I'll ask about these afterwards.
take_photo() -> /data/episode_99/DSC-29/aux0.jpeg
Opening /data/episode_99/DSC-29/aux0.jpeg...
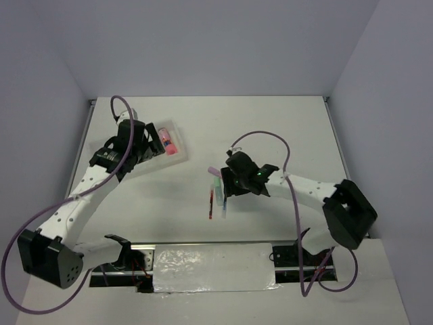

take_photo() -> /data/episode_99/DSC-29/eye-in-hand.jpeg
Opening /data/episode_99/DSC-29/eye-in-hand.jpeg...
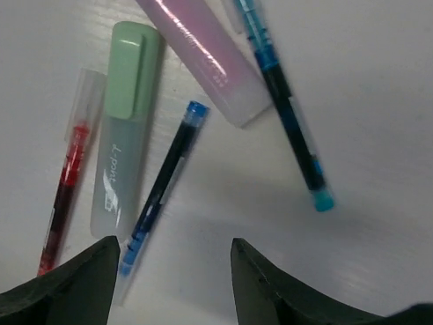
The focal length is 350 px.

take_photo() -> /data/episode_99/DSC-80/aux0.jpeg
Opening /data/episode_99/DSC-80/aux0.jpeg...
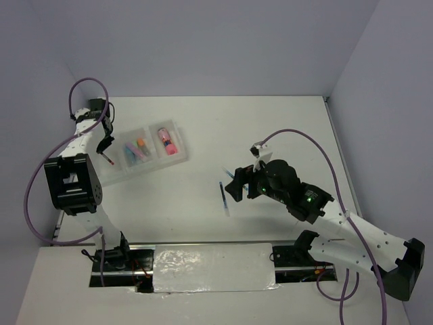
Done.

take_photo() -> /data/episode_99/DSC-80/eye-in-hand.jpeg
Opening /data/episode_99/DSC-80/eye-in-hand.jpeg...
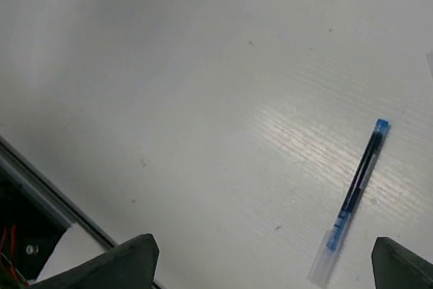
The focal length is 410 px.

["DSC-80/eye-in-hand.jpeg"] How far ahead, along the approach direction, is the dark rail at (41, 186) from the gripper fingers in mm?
223 millimeters.

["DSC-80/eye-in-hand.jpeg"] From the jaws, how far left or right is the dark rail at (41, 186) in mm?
268 millimeters to the left.

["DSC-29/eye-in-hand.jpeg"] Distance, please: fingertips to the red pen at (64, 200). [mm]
92 millimeters.

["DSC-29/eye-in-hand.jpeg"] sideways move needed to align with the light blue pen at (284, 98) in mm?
52 millimeters to the right.

